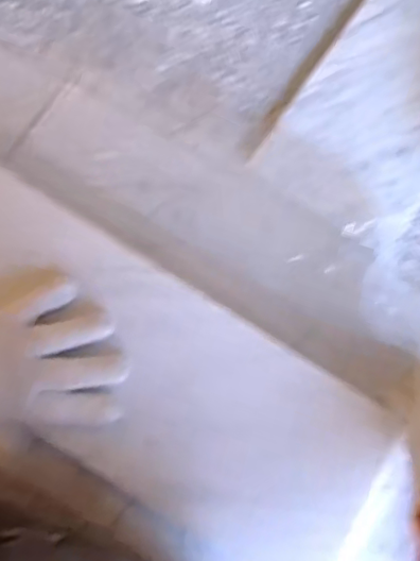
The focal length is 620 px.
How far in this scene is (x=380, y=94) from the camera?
22.71 inches

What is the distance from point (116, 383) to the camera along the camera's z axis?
506 mm

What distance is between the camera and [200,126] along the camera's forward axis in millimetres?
575

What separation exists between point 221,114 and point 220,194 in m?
0.080

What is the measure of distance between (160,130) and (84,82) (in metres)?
0.086

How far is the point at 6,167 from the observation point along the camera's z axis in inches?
21.64

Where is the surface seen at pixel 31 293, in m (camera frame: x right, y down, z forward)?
(-0.136, 0.007, 0.490)

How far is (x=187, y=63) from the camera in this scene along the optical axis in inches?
22.95

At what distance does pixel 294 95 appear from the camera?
578 millimetres

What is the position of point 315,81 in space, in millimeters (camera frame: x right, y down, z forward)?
(103, -194, 580)

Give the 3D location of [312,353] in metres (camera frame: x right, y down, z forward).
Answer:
(0.089, 0.060, 0.553)

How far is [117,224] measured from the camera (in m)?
0.558

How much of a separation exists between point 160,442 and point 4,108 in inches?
12.56

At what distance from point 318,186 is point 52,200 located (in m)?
0.241

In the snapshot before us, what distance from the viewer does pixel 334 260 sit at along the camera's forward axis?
55.5 centimetres

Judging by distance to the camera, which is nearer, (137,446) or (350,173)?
(137,446)

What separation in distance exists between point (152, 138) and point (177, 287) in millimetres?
149

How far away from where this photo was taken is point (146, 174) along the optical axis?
1.855ft

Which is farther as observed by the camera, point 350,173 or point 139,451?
point 350,173

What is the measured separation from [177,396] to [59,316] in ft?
0.366
